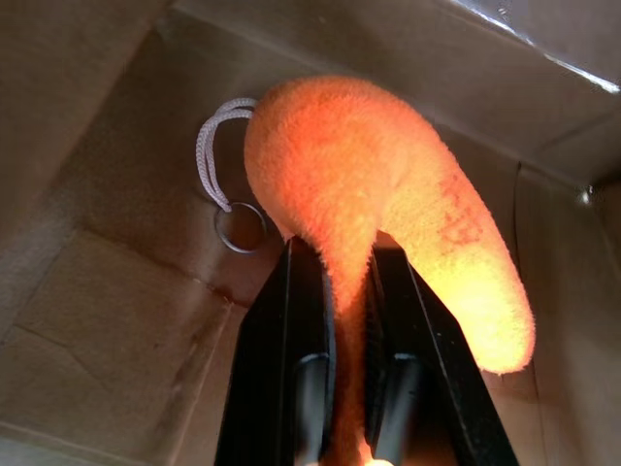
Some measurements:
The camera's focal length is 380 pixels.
> How far from the camera would you say the point at <401, 208> is?
10.5 cm
> What depth would a depth sensor at the camera report for the orange plush toy at <387, 165>?
8.8 cm
> Tell me the distance between the brown paper walls at <116, 291> and the orange plush toy at <387, 165>.
9.0 cm
